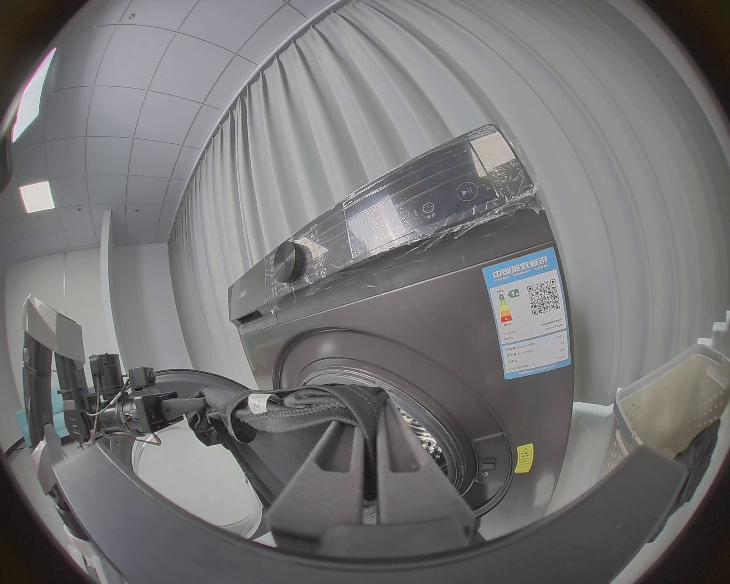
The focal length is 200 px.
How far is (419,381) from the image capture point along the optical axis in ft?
0.70

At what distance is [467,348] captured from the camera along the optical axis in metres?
0.17

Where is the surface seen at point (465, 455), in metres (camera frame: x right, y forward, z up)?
(0.130, 0.193, -0.213)

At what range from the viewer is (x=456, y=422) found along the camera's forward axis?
19.8 centimetres

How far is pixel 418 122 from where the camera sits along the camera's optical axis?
23.45 inches

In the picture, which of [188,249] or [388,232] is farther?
[188,249]

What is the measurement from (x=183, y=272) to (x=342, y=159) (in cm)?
304.8

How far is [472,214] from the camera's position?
146mm

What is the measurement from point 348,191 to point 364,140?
248mm

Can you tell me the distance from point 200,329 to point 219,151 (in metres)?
2.09

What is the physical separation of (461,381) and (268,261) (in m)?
0.33

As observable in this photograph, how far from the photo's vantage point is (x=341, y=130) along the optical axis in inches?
31.83

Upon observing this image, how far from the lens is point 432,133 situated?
58.8 centimetres

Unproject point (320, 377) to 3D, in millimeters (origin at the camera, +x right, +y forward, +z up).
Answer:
(-71, 295, -136)

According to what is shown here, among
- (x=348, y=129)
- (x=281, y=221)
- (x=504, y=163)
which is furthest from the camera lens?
(x=281, y=221)

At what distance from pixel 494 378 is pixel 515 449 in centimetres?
10.8

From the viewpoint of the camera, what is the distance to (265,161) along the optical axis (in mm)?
1053

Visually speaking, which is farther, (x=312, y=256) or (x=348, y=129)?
(x=348, y=129)

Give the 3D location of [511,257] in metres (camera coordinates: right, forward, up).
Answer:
(0.124, 0.143, 0.029)

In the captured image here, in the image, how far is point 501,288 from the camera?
0.15 m

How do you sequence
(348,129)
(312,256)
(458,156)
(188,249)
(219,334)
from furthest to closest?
(188,249) > (219,334) > (348,129) > (312,256) > (458,156)

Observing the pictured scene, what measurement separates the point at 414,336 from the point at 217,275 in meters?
1.92

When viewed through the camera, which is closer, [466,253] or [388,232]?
[466,253]
